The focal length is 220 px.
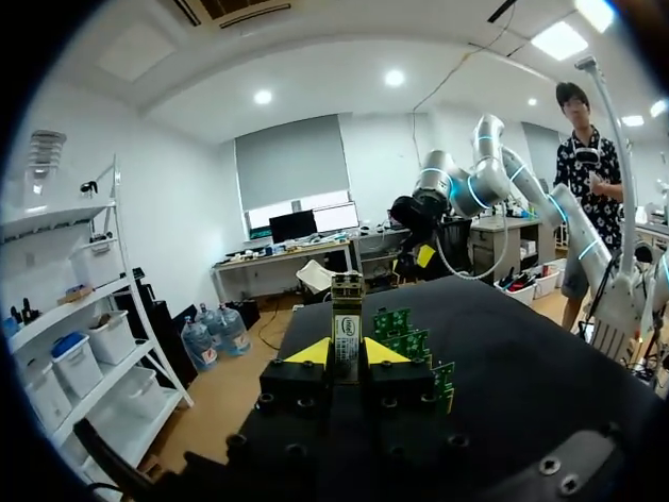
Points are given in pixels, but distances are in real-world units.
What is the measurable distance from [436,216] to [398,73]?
93.02 inches

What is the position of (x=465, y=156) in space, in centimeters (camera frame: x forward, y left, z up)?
(274.7, -195.1, 144.2)

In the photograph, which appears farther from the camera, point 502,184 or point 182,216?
point 182,216

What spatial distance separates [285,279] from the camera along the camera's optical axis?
11.088ft

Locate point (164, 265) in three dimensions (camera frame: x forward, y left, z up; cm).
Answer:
(176.2, 170.6, -13.1)

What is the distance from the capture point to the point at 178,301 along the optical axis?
73.69 inches

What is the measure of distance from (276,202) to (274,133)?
3.606 feet

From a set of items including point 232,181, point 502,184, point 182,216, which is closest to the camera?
point 502,184

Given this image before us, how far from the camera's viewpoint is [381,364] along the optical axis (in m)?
0.080

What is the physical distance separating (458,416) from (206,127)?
3311mm

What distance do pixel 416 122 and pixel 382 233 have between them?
6.277 ft

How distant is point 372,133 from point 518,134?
9.977 ft

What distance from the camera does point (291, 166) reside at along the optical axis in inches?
122.75

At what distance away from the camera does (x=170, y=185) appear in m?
1.933

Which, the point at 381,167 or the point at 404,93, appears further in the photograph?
the point at 381,167

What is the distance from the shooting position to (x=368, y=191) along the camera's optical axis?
3.101m

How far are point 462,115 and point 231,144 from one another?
3704mm

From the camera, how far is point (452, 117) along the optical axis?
262.9cm

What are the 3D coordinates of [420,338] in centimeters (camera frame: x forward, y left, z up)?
(26.6, -11.4, -11.7)

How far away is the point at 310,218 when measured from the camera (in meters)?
3.020

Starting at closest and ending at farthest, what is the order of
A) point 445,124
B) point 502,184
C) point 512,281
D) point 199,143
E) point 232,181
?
1. point 502,184
2. point 512,281
3. point 199,143
4. point 445,124
5. point 232,181

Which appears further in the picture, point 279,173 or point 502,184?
point 279,173

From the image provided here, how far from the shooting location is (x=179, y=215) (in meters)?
2.076
